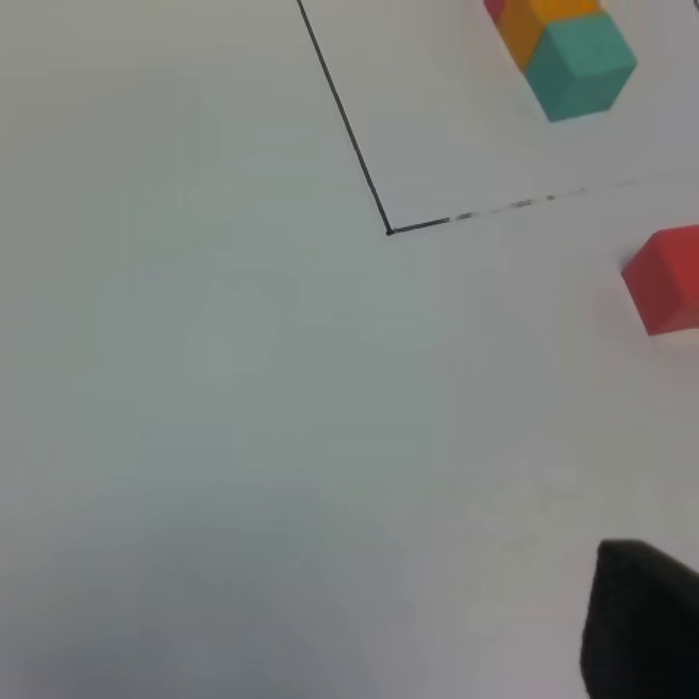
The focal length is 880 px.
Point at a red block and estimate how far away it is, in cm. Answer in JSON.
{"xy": [661, 275], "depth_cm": 43.2}
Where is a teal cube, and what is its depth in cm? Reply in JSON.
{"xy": [584, 61], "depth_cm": 47.9}
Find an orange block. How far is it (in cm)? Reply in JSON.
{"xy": [522, 22], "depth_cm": 51.1}
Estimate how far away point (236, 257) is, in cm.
46.9
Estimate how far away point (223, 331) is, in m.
0.45
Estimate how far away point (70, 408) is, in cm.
43.1
